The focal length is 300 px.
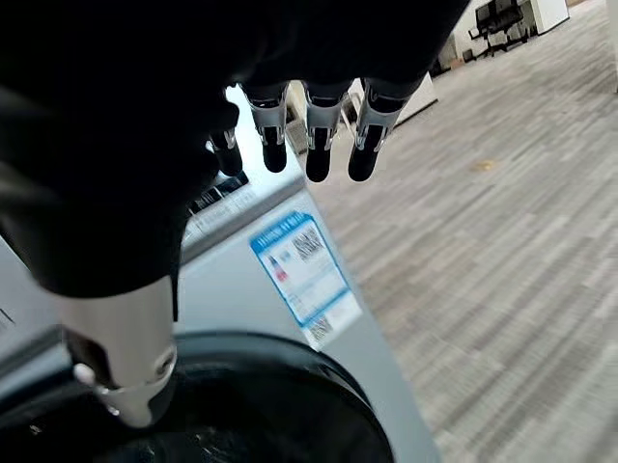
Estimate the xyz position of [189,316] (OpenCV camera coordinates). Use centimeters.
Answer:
(-7.8, 5.4, 22.7)

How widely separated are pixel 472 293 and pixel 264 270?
33.96 inches

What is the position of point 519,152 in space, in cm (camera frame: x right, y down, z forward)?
(114.2, -46.2, 153.3)

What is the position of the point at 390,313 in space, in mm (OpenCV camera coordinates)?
(313, 222, 981)

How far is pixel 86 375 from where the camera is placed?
3.01 inches

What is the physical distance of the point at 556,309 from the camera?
738mm

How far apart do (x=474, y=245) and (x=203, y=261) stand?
1.108 metres

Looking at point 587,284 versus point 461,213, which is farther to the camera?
point 461,213

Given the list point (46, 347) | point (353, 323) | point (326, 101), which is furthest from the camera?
point (353, 323)

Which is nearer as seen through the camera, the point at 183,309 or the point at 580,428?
the point at 183,309

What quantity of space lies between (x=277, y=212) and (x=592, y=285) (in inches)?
36.12

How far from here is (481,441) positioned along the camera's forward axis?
1.895 ft

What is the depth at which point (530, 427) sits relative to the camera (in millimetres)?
558

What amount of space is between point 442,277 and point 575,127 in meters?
1.232

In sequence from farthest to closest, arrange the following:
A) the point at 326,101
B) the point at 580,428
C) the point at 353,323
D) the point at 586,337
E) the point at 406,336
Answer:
1. the point at 406,336
2. the point at 586,337
3. the point at 580,428
4. the point at 353,323
5. the point at 326,101

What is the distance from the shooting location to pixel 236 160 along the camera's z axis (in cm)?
15.7

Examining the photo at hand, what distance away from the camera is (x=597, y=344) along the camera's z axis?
62.4 centimetres

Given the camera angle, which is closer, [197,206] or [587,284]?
[197,206]

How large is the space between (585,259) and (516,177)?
650 mm

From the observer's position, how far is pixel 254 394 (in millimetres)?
227

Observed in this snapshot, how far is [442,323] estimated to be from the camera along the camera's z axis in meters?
0.855

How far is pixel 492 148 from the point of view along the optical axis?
1.748m

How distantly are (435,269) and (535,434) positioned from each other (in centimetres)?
58.0
